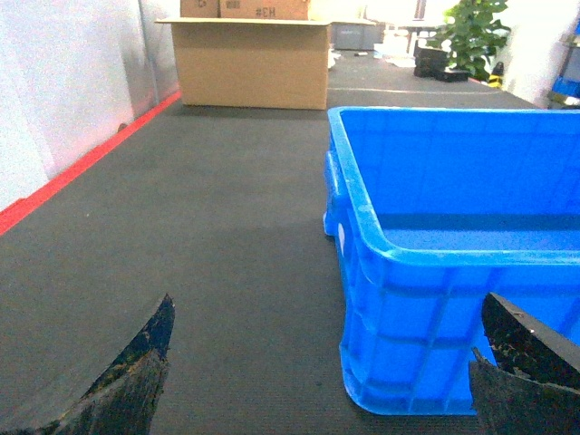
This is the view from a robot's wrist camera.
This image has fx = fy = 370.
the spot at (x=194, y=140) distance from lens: 89.2 cm
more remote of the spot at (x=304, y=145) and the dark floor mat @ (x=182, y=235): the spot at (x=304, y=145)
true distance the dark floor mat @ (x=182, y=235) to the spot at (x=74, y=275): 14.4 cm
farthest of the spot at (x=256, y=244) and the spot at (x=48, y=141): the spot at (x=48, y=141)
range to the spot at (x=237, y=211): 59.5 cm
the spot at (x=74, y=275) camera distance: 45.1 cm
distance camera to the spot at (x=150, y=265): 47.1 cm
